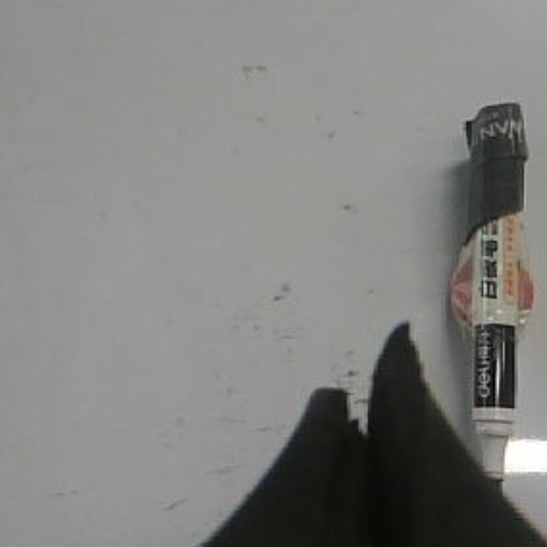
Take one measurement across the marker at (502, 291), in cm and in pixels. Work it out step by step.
Actual size: about 2.9 cm
Edge pixels: (451, 291), (532, 291)
Size in the image = 532 - 451 = 81 px
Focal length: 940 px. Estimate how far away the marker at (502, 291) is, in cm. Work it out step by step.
Depth = focal length * actual size / size in the image = 940 * 2.9 / 81 = 33.7 cm
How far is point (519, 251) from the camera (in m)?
0.330
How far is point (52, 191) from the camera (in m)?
0.366
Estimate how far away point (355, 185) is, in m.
0.363
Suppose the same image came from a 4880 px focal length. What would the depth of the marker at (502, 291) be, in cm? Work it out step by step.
Depth = focal length * actual size / size in the image = 4880 * 2.9 / 81 = 174.7 cm
